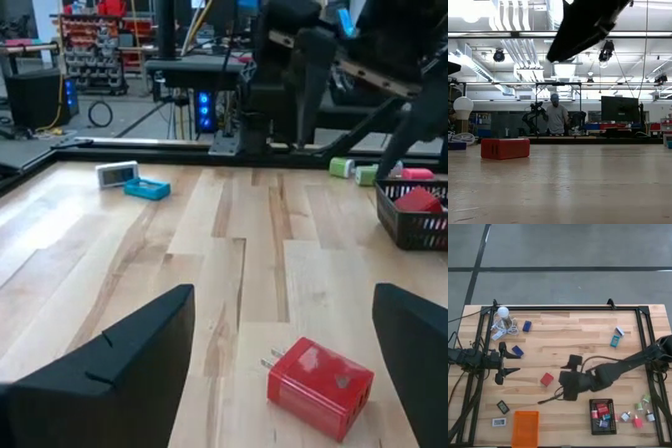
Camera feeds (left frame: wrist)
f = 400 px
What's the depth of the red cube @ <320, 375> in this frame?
Roughly 0.254 metres from the viewpoint.
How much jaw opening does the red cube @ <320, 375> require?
About 0.057 metres, judging by the image.
